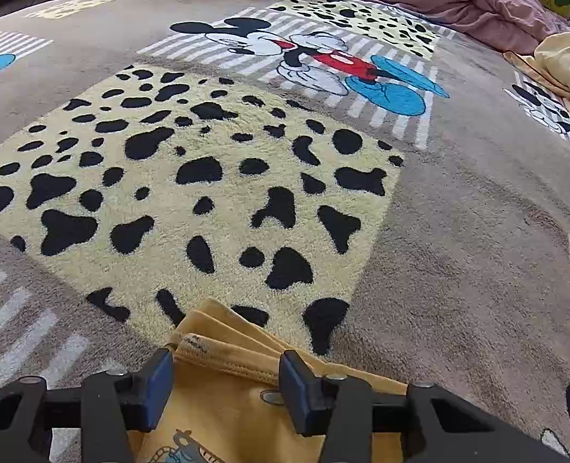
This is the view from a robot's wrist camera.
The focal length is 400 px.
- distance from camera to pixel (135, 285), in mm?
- About 193 millimeters from the camera.
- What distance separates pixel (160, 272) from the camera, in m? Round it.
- It's about 0.20 meters away.
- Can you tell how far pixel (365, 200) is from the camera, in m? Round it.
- 0.27 meters.
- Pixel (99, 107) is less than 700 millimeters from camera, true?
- Yep.
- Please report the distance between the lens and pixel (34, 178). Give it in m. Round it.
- Pixel (34, 178) sits about 0.24 meters away.
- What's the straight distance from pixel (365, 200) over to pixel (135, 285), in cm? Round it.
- Estimated: 16 centimeters.
